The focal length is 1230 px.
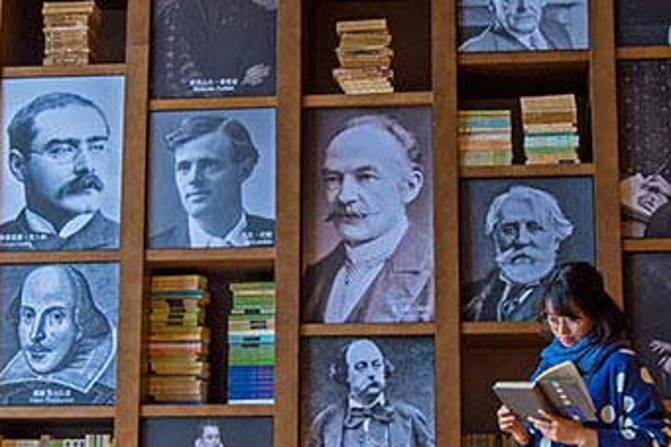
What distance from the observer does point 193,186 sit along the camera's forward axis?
429cm

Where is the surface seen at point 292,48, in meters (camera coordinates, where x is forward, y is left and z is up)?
(4.35, 0.15, 0.60)

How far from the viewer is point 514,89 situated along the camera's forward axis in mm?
4594

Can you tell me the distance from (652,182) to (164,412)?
71.0 inches

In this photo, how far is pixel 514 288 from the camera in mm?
4088

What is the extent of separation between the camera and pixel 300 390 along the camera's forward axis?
408 cm

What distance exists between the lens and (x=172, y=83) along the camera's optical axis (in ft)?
14.4

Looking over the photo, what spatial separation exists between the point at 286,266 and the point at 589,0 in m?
1.38

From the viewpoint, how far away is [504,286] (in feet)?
13.4

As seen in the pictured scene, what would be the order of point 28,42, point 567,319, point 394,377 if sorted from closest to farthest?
point 567,319 → point 394,377 → point 28,42

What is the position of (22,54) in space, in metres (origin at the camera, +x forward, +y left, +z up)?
(4.72, 1.17, 0.63)

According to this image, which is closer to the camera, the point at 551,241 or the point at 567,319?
the point at 567,319

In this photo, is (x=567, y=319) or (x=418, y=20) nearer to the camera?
(x=567, y=319)

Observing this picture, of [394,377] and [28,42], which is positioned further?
[28,42]

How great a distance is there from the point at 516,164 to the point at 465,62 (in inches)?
15.6

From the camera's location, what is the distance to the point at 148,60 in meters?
4.40

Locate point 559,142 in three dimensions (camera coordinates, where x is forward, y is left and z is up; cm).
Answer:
(420, -76, 27)

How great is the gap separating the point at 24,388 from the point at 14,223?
582 mm

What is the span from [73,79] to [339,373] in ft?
4.63

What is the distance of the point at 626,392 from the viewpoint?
298 cm

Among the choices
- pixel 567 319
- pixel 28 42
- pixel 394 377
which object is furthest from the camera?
pixel 28 42

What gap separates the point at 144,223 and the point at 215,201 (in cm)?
26

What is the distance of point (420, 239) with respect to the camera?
417 cm
